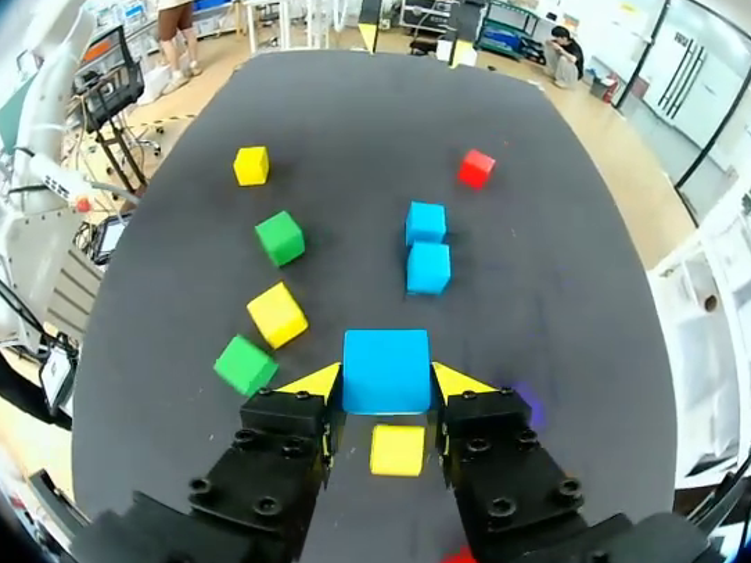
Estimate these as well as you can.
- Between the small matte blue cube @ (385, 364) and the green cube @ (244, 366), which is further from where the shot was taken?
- The green cube
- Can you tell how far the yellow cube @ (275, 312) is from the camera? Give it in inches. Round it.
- 7 inches
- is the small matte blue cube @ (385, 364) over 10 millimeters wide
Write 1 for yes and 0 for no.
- 1
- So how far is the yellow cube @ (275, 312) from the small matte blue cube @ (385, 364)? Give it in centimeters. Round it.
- 12 centimeters
